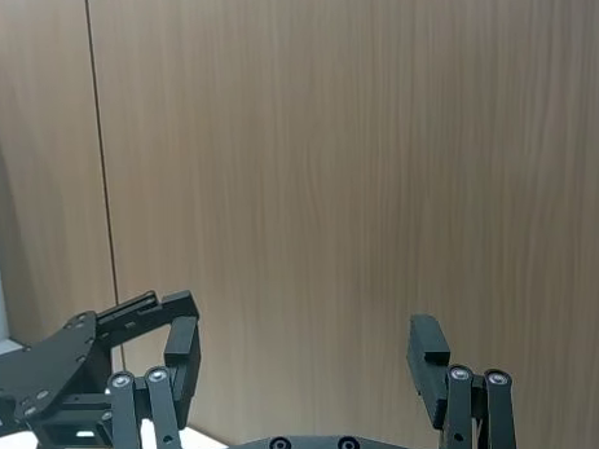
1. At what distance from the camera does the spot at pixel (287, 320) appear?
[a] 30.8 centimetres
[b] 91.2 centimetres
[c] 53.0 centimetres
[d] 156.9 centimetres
c
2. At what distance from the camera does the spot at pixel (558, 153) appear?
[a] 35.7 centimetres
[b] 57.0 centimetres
a
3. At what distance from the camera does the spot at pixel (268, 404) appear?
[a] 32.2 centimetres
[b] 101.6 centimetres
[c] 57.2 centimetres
c
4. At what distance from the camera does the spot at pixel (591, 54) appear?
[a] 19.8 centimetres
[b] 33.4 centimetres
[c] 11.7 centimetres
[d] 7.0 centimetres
b
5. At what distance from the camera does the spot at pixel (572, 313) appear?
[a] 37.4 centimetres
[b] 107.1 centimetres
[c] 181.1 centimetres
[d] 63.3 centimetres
a
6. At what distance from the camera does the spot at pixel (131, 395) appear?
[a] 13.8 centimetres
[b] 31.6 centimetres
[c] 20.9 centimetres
a
